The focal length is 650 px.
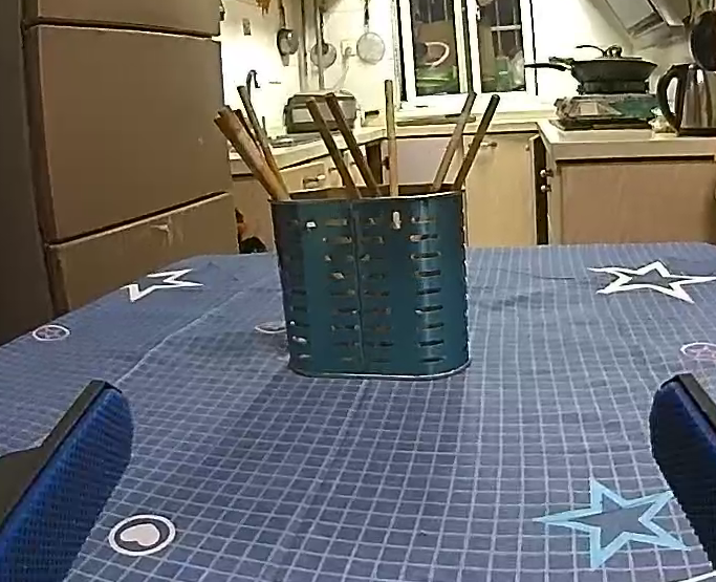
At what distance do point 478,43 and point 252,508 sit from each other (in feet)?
11.640

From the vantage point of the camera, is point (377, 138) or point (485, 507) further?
point (377, 138)

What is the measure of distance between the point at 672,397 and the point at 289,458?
0.314 m

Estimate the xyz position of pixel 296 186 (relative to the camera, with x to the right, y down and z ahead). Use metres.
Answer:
(-0.193, -0.322, 1.982)

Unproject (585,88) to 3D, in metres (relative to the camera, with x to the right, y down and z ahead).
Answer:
(0.819, -0.711, 2.136)

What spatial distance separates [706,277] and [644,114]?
5.203 ft

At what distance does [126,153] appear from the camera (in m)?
1.078

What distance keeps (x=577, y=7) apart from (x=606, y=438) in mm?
3347

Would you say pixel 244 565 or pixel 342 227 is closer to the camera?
pixel 244 565

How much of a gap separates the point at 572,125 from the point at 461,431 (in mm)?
1933

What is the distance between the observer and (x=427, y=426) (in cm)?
41.8

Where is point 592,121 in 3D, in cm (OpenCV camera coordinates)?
(81.2, -57.1, 207.2)

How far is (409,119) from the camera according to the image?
3.341 m

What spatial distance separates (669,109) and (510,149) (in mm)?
1363

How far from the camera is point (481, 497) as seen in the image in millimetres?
332

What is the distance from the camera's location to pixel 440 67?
3.541m

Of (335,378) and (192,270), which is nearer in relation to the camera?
(335,378)

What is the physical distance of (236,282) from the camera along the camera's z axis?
2.643 feet

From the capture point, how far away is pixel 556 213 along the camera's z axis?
5.540 feet

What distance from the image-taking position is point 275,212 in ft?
1.627

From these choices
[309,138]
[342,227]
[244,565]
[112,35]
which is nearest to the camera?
[244,565]

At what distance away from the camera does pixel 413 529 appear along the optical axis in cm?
31.3

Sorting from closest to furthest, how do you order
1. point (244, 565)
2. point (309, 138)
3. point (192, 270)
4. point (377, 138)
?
point (244, 565), point (192, 270), point (309, 138), point (377, 138)
